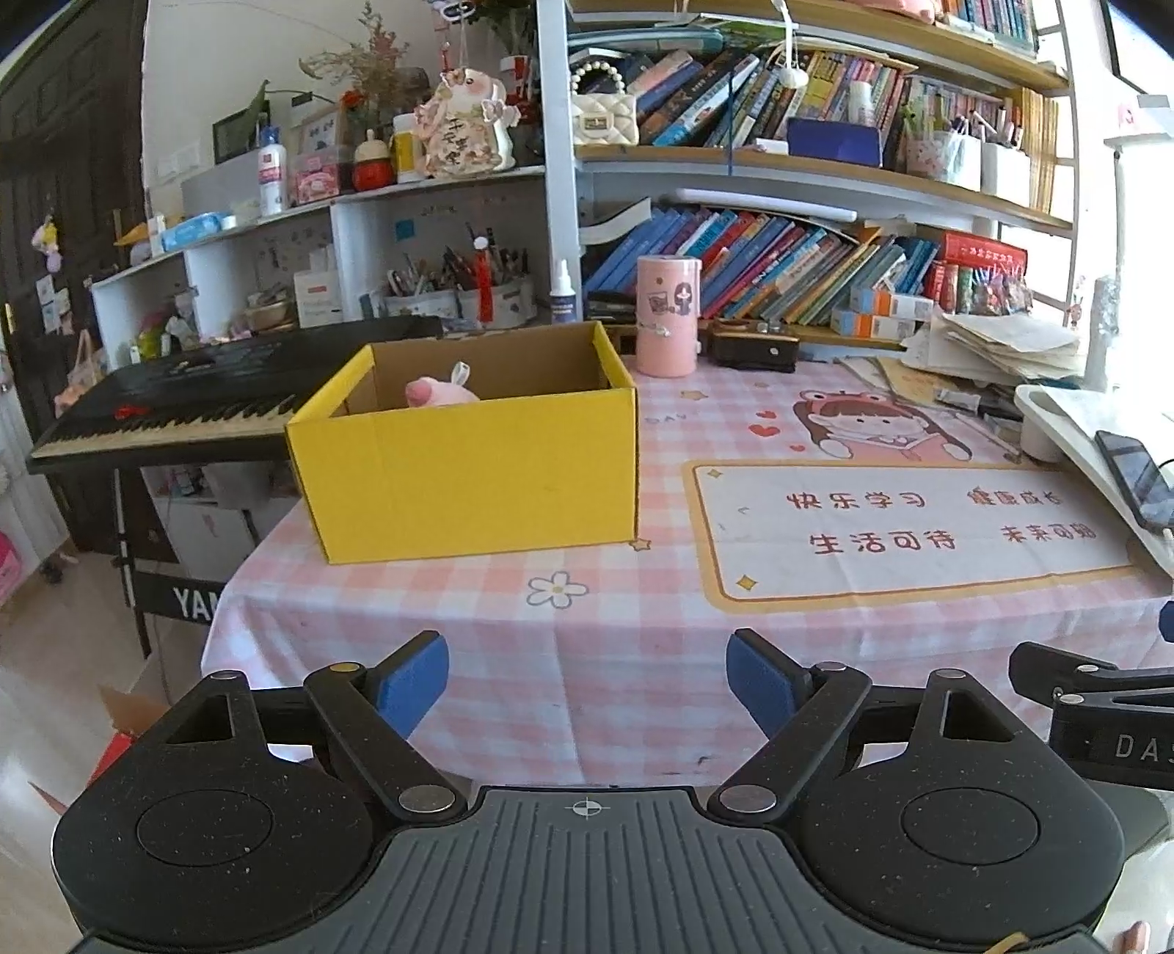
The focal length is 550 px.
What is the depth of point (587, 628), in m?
0.323
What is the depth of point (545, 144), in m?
0.652
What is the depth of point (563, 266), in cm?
64.2
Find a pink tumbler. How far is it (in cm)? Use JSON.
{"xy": [666, 279], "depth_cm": 64.1}
